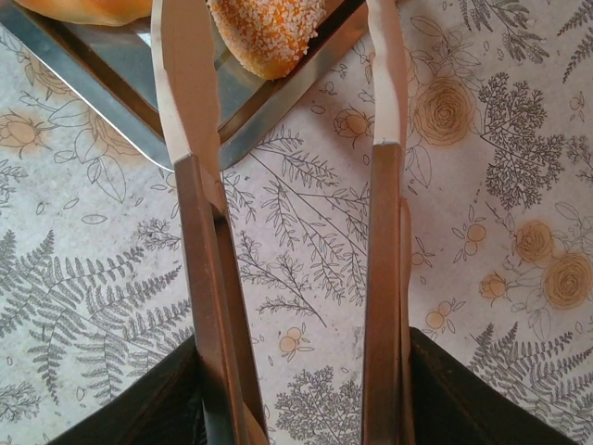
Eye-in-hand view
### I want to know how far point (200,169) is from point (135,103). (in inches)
4.5 inches

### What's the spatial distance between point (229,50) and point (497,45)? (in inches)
6.2 inches

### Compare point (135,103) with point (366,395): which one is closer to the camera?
Point (366,395)

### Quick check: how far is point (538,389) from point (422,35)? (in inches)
9.7 inches

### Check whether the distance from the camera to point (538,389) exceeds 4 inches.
Yes

